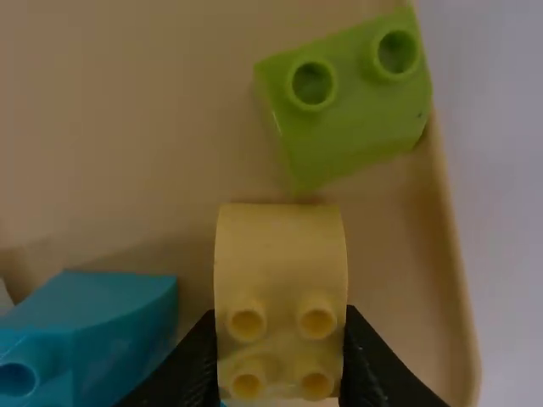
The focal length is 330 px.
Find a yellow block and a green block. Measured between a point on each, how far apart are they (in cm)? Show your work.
Yellow block: pixel (280, 255), depth: about 7.8 cm
Green block: pixel (348, 102), depth: about 6.7 cm
Offset across the image: about 3.5 cm
Depth offset = 7.8 - 6.7 = 1.1 cm
Straight-line distance = sqrt(offset across the image^2 + depth offset^2) = sqrt(3.5^2 + 1.1^2) = 3.7 cm
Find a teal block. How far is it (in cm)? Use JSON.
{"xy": [111, 326], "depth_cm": 6.9}
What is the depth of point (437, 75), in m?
0.098
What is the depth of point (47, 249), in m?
0.094
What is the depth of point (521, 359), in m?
0.120
